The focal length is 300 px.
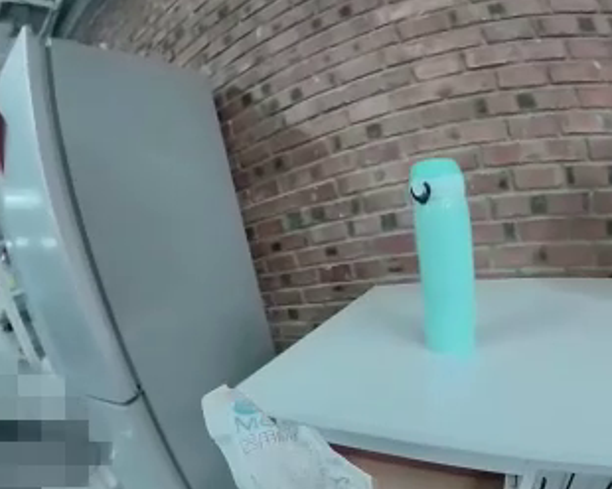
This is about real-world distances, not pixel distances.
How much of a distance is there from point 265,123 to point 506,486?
0.99 meters

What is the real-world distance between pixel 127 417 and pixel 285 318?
0.59 metres

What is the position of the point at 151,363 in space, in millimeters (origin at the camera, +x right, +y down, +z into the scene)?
(-335, 236, 557)

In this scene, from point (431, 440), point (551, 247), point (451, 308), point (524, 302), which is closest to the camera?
point (431, 440)

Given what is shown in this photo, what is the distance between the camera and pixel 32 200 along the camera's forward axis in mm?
499

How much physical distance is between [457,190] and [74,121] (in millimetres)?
684

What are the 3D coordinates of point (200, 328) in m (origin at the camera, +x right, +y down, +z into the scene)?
(-0.265, 0.198, 0.702)

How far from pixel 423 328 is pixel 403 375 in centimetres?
15.6

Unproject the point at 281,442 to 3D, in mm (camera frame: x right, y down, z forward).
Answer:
(-9, 70, 91)

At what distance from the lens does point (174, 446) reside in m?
0.53

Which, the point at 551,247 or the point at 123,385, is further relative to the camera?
the point at 551,247

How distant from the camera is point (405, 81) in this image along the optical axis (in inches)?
28.66

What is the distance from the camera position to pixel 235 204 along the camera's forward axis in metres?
0.93

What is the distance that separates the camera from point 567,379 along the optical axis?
0.22 m

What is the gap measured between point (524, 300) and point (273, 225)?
70.3 centimetres

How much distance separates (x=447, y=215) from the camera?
316 mm

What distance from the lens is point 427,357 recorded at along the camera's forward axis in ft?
1.09

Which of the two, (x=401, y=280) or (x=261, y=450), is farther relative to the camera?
(x=401, y=280)

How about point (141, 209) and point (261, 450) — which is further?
point (141, 209)

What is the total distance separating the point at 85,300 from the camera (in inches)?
18.87

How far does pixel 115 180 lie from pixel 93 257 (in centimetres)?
17.7

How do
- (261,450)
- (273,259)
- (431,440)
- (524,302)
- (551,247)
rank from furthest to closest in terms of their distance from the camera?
(273,259), (551,247), (524,302), (431,440), (261,450)

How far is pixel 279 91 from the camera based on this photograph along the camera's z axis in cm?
88.8
